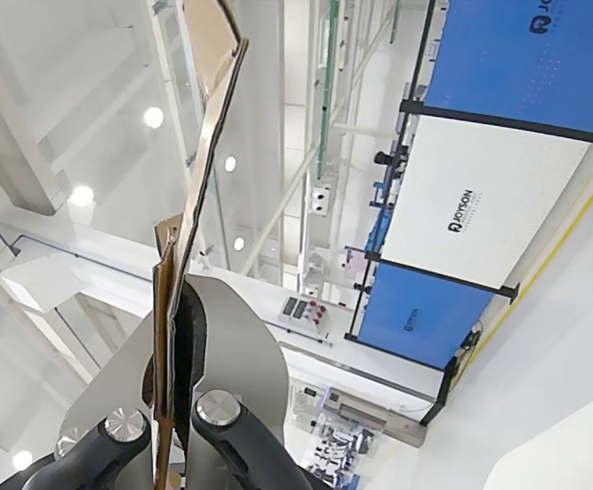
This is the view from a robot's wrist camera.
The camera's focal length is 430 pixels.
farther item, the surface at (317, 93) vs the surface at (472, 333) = the surface at (317, 93)
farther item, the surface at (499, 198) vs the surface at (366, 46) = the surface at (366, 46)
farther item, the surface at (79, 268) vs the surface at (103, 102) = the surface at (103, 102)
